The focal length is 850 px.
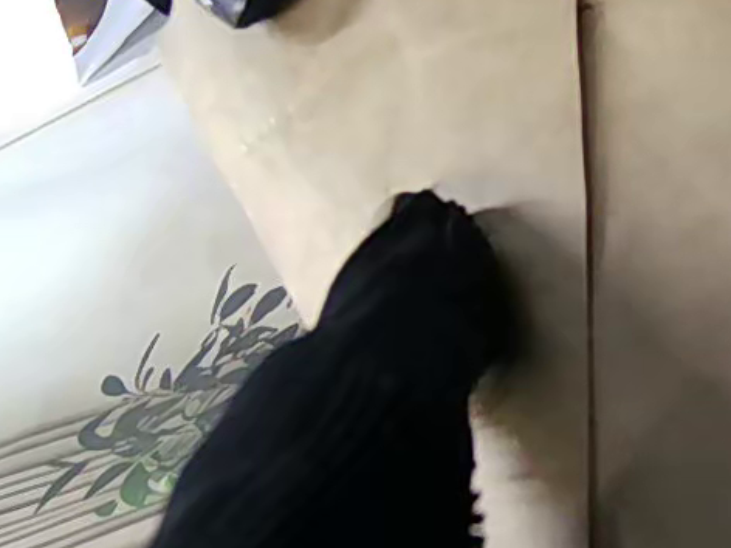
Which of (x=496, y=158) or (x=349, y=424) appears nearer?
(x=349, y=424)

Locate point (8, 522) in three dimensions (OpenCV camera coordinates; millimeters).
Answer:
(-280, 202, 763)

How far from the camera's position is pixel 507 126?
136 mm

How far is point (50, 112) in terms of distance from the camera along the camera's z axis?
120.5 centimetres

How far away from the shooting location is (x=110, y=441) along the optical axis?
2.664ft

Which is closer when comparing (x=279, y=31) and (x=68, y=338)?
(x=279, y=31)

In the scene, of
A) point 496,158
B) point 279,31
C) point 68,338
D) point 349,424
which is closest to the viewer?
point 349,424

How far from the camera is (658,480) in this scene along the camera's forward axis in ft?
0.36

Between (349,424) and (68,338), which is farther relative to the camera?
(68,338)

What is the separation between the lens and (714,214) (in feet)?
0.37

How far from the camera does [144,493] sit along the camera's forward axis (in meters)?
0.74

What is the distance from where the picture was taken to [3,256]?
107.4 cm

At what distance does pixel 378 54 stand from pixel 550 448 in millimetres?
83

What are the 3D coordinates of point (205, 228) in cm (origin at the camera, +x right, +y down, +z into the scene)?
(-16.6, -5.0, 99.2)

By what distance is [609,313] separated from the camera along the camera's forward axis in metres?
0.12

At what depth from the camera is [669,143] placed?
119 millimetres

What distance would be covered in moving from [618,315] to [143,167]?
3.313 feet

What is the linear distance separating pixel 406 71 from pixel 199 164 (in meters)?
0.91

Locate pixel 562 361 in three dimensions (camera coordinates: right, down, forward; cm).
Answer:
(2.9, 1.3, 12.0)

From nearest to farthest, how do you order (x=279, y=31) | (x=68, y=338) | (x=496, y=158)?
(x=496, y=158) < (x=279, y=31) < (x=68, y=338)

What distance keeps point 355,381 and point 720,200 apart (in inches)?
2.48

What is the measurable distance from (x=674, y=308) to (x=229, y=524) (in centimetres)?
7.0
